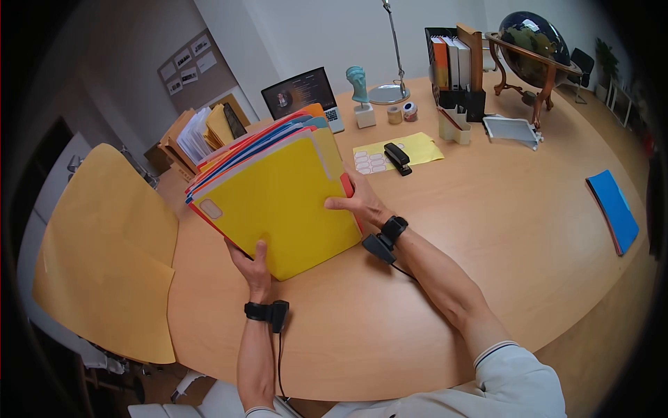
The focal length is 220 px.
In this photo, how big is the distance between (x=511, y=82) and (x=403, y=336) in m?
1.064

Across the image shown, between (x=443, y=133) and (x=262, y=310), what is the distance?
2.282ft

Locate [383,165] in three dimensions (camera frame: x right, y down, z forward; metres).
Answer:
(0.139, -0.122, 0.622)

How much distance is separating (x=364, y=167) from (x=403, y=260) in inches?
13.12

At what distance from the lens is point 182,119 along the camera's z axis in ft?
1.958

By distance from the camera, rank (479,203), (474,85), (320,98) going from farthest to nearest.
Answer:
(320,98) > (474,85) > (479,203)

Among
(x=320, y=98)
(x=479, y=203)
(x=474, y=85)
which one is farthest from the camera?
(x=320, y=98)

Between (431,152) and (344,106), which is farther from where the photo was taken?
(344,106)

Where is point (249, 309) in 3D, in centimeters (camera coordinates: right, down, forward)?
(-17.6, 20.8, 37.2)

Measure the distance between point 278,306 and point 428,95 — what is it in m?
0.956

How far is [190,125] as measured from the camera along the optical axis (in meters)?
0.591

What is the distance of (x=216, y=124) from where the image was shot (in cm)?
62.6

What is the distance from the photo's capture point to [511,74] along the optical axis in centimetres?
56.0

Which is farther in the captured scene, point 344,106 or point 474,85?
point 344,106

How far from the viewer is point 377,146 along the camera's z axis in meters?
0.682

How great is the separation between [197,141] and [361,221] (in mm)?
607

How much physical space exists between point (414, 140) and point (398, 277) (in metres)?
0.448

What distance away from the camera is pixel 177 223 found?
2.461 feet

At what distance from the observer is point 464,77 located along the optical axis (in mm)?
548

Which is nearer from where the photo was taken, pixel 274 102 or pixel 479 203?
pixel 479 203

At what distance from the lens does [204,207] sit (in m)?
0.298

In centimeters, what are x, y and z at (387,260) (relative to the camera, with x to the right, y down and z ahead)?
(9.8, 10.4, 40.0)

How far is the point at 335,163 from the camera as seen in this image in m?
0.346
